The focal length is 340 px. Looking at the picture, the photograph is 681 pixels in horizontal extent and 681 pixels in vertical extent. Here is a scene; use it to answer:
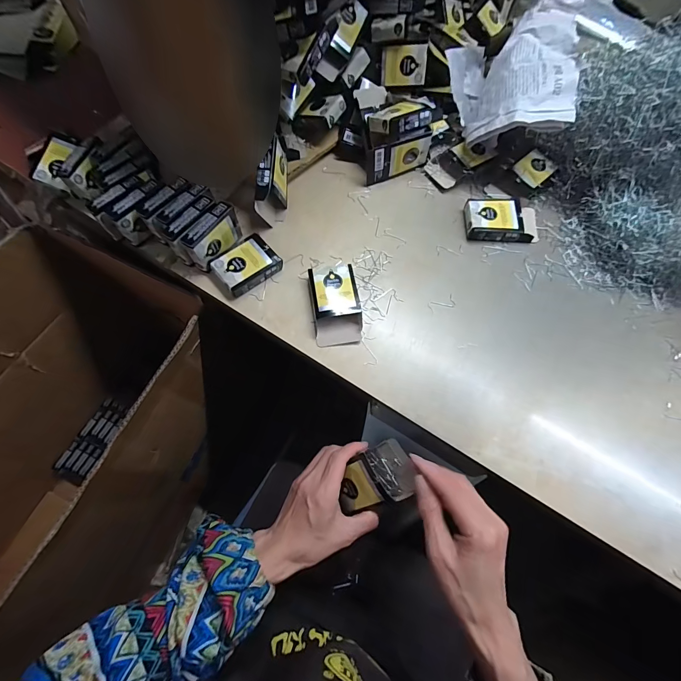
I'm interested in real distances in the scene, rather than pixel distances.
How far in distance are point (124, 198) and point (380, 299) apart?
0.333m

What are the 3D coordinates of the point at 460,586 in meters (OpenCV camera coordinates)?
(0.095, 0.193, 0.264)

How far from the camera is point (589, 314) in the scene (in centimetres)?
43.1

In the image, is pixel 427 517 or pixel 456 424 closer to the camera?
pixel 427 517

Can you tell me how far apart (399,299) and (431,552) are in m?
0.275

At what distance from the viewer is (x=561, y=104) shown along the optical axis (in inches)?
16.30

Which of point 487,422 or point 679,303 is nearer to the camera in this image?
point 487,422

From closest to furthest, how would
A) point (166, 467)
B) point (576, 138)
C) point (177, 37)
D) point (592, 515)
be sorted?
1. point (592, 515)
2. point (177, 37)
3. point (576, 138)
4. point (166, 467)

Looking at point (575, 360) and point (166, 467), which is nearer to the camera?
point (575, 360)

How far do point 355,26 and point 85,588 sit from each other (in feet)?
2.749

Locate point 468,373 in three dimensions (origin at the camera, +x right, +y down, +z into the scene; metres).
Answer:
(0.151, 0.039, 0.396)

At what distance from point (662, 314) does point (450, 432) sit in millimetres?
325

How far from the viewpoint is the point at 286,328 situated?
40.9cm

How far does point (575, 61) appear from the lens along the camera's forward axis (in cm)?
42.6

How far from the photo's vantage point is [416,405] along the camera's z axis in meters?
0.384

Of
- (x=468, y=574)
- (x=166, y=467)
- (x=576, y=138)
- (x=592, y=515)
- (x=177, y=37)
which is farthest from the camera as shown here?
(x=166, y=467)

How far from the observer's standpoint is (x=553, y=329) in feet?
1.388

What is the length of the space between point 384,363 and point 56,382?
2.354ft

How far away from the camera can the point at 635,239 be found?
424mm

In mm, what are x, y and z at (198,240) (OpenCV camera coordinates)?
(-165, -116, 391)

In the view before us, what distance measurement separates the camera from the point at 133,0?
0.375 metres

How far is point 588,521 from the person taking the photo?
34.0 centimetres

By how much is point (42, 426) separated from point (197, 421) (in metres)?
0.401
